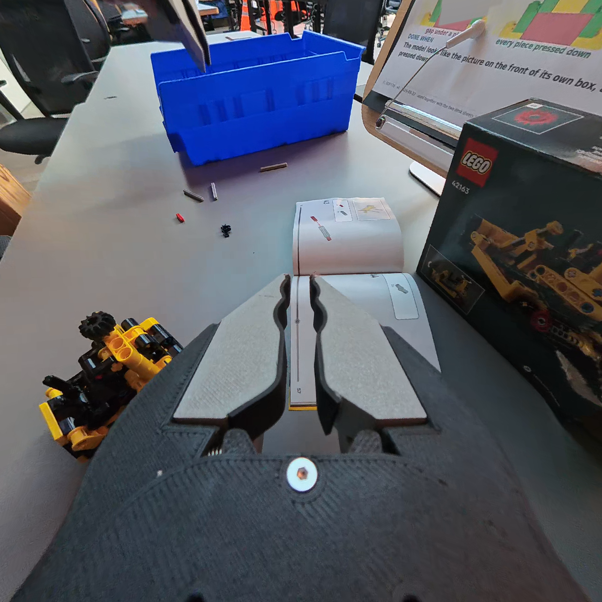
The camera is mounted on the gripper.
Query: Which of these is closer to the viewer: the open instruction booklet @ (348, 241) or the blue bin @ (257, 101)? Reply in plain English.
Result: Of the open instruction booklet @ (348, 241) and the blue bin @ (257, 101), the shallower in depth is the open instruction booklet.
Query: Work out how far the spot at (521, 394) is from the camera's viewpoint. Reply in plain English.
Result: The camera is separated from the spot at (521, 394) by 6.4 inches.
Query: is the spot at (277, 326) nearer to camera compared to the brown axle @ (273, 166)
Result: yes
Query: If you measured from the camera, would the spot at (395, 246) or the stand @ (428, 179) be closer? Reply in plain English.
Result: Checking the spot at (395, 246) against the stand @ (428, 179), the one with less depth is the spot at (395, 246).
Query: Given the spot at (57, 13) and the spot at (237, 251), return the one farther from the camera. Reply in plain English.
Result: Between the spot at (57, 13) and the spot at (237, 251), the one lying at greater depth is the spot at (57, 13).
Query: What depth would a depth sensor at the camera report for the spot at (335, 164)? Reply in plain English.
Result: In camera coordinates, the spot at (335, 164) has a depth of 14.4 inches.
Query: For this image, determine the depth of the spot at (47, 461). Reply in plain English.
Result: In camera coordinates, the spot at (47, 461) has a depth of 6.1 inches.
